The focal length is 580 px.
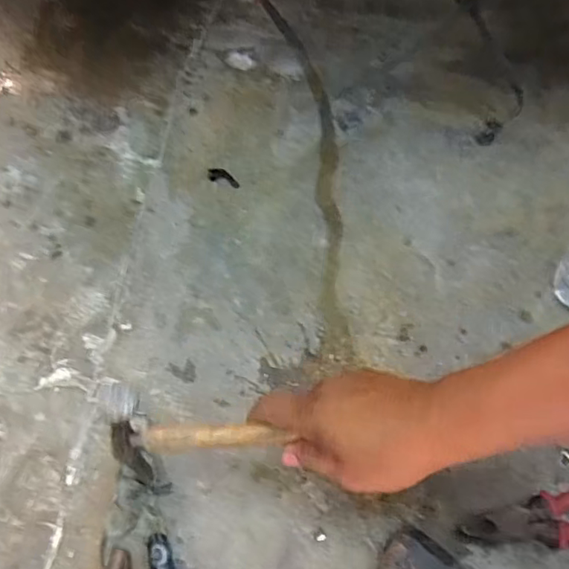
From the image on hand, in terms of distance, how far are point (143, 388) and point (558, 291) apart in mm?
471

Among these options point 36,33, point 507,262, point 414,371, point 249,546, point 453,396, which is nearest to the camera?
point 453,396

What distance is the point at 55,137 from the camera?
2.443 ft

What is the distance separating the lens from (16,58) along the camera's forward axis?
0.81 metres

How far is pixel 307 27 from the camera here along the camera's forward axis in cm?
88.0

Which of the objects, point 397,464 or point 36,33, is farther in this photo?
point 36,33

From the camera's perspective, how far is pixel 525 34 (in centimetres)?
90.4

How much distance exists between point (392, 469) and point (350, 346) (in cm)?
22.2

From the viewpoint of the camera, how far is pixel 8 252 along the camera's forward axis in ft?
2.16

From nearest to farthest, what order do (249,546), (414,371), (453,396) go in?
(453,396)
(249,546)
(414,371)

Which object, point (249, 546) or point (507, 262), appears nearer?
point (249, 546)

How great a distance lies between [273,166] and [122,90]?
0.781ft

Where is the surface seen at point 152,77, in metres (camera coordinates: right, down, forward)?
(-0.183, -0.285, 0.812)

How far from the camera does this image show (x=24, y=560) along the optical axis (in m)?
0.50

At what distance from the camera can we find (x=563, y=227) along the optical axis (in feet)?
2.35

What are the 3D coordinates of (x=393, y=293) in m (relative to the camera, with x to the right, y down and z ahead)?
(0.122, 0.010, 0.659)

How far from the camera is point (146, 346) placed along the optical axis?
0.61m

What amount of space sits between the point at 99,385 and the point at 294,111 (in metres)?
0.44

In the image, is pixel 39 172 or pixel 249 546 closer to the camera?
pixel 249 546

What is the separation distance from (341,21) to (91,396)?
2.161 ft

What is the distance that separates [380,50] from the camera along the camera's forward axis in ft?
2.82

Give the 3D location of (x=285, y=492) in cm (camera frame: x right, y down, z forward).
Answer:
(0.1, 19.4, 53.9)

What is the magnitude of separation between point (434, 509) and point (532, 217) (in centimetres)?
38.1
